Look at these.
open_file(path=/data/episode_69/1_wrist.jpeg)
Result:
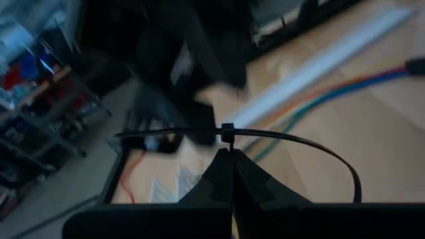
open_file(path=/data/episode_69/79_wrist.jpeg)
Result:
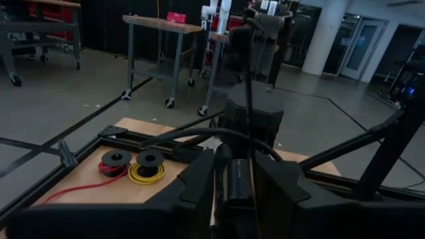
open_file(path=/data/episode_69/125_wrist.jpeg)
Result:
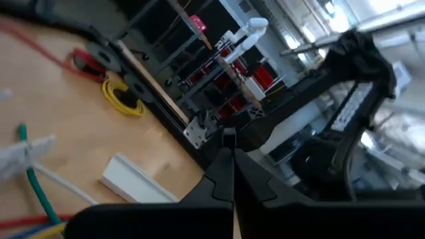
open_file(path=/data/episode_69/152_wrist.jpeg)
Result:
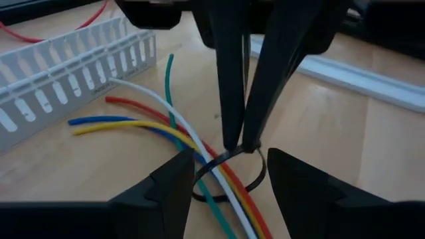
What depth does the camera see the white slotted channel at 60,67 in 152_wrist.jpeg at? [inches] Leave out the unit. 7.2
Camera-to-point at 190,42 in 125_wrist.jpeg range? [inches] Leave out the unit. 94.2
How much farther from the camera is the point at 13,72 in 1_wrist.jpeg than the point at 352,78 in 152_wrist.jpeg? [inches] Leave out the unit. 131.1
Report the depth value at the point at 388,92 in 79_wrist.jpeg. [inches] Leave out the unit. 206.0
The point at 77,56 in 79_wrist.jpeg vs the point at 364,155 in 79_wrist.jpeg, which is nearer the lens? point at 364,155 in 79_wrist.jpeg
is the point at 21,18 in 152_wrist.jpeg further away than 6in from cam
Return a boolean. True
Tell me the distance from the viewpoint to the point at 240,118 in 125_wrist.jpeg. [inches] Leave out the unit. 18.7
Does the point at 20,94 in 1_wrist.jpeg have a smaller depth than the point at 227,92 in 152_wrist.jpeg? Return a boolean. False
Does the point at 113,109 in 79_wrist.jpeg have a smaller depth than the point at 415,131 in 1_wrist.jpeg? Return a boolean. False
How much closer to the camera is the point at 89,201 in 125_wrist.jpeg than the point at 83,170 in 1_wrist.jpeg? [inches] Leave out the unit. 95.1
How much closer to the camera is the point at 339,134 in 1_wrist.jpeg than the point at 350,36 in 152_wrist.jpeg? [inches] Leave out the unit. 6.2
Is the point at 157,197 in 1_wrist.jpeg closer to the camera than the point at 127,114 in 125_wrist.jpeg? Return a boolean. True
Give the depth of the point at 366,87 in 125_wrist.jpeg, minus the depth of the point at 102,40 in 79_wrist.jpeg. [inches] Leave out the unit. -158.3
